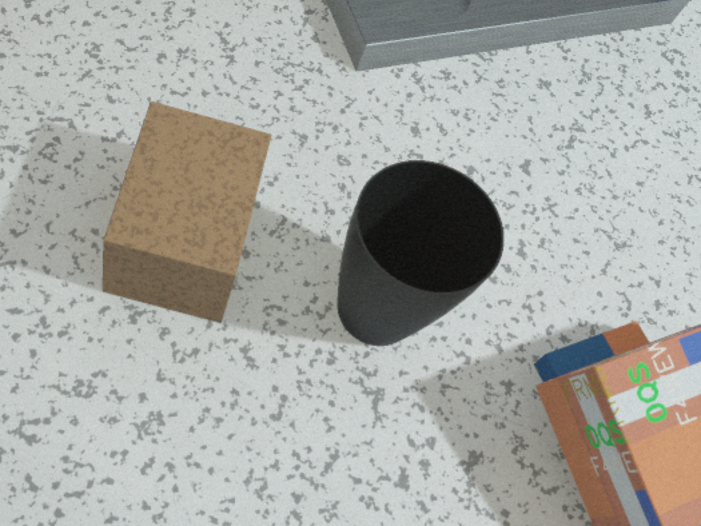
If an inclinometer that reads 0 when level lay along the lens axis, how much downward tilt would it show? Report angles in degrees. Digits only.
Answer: 59
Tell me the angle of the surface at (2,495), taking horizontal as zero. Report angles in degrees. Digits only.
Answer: 0
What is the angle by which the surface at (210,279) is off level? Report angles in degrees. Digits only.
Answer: 90
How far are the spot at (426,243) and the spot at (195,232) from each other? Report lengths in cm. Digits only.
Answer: 11
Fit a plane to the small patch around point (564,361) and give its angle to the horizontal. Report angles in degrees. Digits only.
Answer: 0
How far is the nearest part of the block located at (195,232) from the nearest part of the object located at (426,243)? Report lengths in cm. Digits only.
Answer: 4
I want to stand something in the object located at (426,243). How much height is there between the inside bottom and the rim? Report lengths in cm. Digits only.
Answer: 8
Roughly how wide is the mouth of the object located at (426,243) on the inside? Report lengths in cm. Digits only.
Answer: 6
